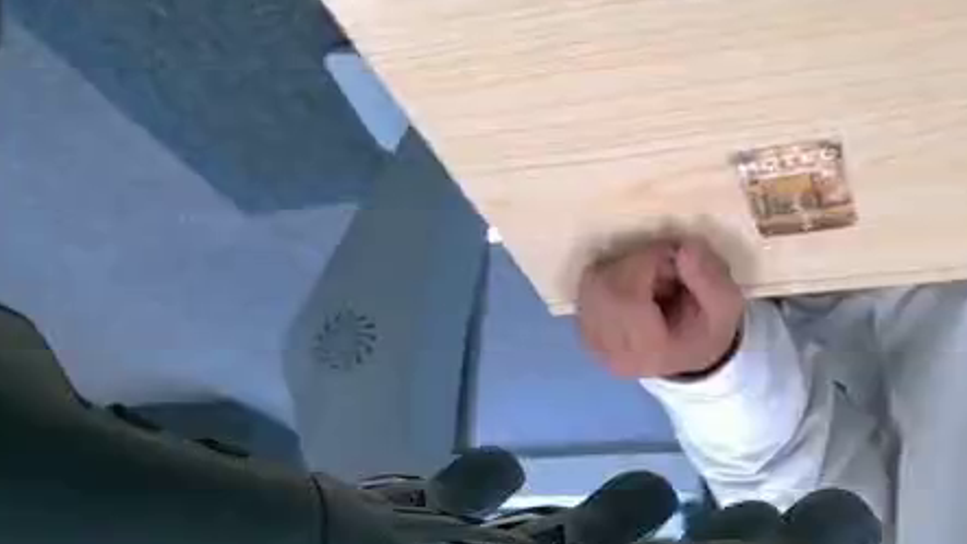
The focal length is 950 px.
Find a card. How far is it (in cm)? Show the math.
Location: (793, 188)
Edges: (742, 197), (848, 179)
Size in the image = sqrt((848 - 742)^2 + (197 - 179)^2) = 108 px
Physical size: about 5.5 cm
Distance = focal length * physical size / size in the image = 950 * 5.5 / 108 = 48.4 cm
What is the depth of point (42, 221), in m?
1.999
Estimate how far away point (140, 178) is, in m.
1.842
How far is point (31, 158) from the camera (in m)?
1.787
